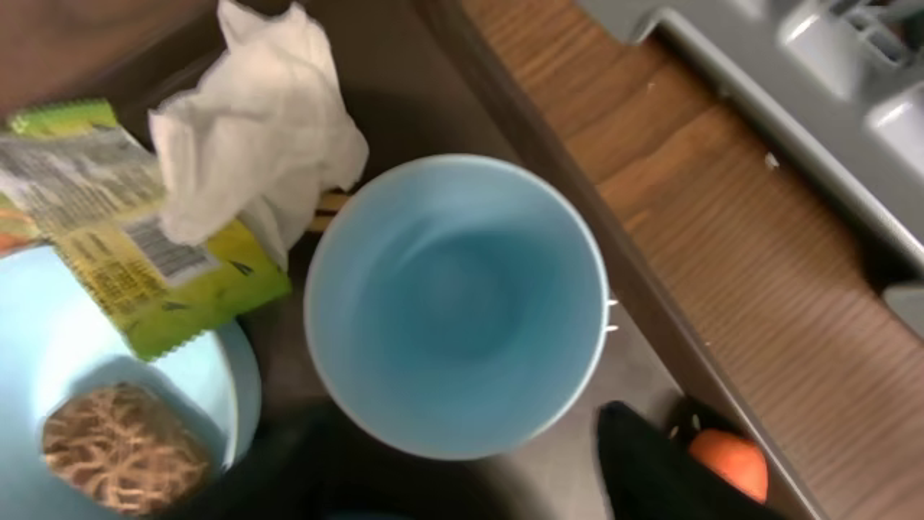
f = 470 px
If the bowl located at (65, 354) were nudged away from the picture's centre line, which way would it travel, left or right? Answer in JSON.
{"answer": "left"}
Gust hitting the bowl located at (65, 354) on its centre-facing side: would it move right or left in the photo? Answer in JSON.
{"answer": "left"}
